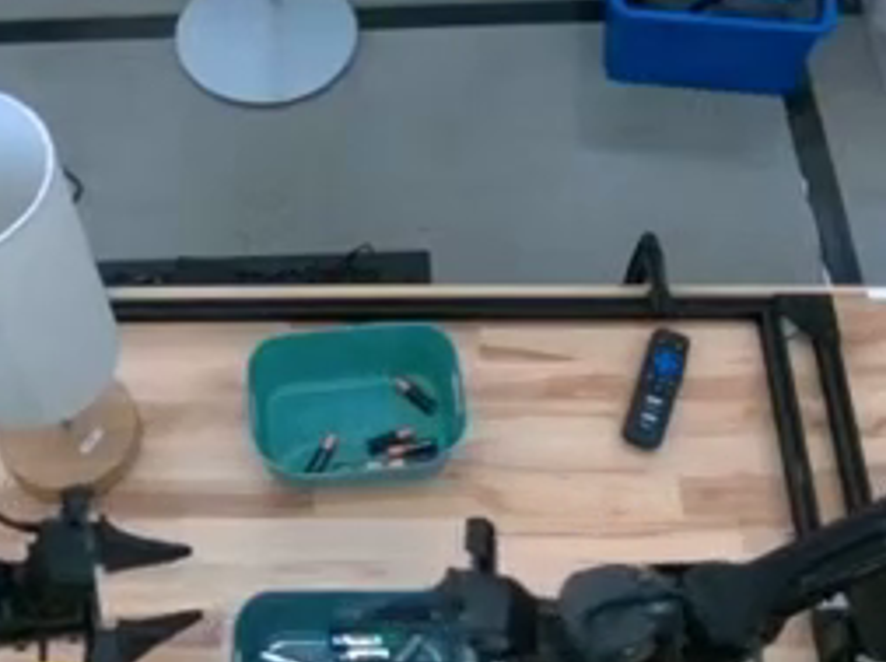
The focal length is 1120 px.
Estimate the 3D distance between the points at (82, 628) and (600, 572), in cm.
39.6
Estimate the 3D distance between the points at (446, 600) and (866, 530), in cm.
29.7
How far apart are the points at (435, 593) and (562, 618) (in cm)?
9.7
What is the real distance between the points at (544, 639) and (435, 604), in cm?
9.3
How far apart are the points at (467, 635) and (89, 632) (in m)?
0.30
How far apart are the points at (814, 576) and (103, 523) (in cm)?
53.1
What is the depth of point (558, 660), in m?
0.80
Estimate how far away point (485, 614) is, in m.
0.76
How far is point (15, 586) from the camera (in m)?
0.85
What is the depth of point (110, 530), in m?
0.89
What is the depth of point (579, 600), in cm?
73.1
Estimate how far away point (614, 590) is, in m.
0.73
